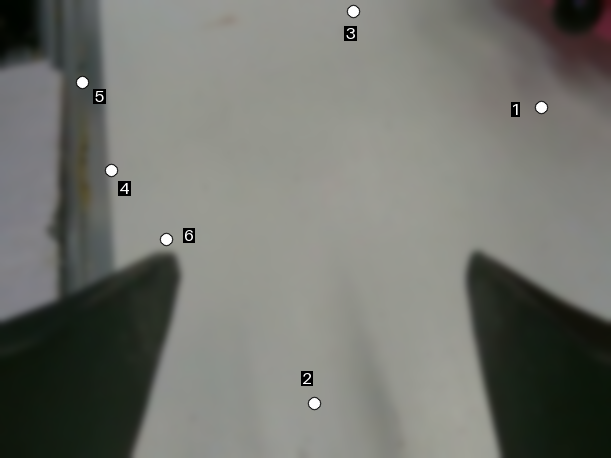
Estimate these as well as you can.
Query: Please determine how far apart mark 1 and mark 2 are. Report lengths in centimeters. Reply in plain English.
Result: 26.2 centimeters or so.
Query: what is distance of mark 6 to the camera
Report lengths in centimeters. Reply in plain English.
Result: About 36.8 centimeters.
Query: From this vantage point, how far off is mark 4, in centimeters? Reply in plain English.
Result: Mark 4 sits about 39.8 centimeters away.
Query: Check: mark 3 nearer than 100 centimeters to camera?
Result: yep
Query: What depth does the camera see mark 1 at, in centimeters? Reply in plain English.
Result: Depth: 37.1 centimeters.
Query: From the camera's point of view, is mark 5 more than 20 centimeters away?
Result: yep
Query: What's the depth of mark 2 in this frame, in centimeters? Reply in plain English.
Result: I'd estimate 30.9 centimeters.
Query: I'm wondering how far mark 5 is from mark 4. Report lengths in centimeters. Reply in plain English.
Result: Close to 10.2 centimeters.
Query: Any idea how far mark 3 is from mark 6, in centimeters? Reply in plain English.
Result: Around 24.2 centimeters, point to point.
